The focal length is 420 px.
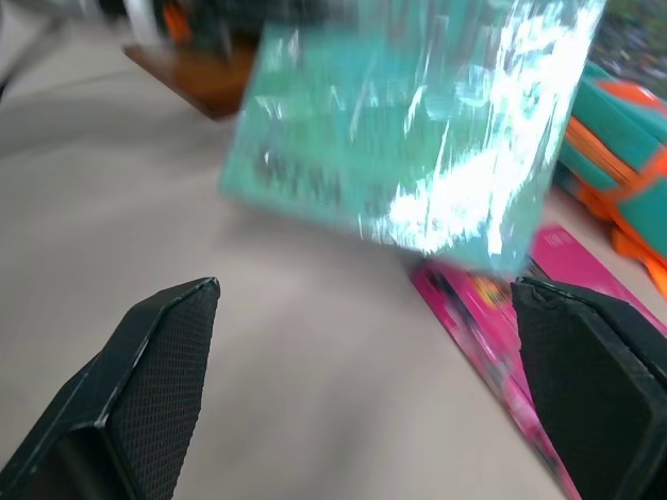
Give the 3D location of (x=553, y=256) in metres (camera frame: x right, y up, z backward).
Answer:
(0.149, -0.005, -0.285)

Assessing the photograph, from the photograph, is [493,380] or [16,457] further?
[493,380]

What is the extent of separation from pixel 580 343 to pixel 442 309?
0.199 meters

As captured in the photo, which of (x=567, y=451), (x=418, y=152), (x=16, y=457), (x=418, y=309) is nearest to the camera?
(x=16, y=457)

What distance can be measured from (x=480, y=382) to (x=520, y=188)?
12.2 cm

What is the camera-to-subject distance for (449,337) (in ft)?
0.898

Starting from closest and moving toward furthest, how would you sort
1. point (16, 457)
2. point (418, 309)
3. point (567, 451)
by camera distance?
point (16, 457)
point (567, 451)
point (418, 309)

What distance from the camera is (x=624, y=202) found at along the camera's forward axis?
1.206 feet

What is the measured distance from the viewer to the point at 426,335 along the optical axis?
0.270 metres

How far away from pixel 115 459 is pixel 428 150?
181 millimetres

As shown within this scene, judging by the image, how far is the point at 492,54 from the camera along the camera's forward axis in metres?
0.203

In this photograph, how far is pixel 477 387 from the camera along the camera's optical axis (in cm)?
25.0

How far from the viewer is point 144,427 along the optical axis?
64 millimetres

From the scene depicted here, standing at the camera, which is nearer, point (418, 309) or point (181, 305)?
point (181, 305)

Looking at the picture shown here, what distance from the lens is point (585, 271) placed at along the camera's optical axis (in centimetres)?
28.3

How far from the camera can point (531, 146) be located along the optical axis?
19.9 cm

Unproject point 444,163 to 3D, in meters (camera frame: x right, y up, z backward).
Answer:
(0.053, 0.041, -0.201)

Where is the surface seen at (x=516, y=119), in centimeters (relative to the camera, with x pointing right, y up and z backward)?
(8.7, 6.2, -20.0)

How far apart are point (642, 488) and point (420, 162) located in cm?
16.0

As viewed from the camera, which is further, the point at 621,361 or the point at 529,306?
the point at 529,306

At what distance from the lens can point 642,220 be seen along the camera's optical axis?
361 millimetres

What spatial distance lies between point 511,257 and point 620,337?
0.133 metres

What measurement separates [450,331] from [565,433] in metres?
0.191
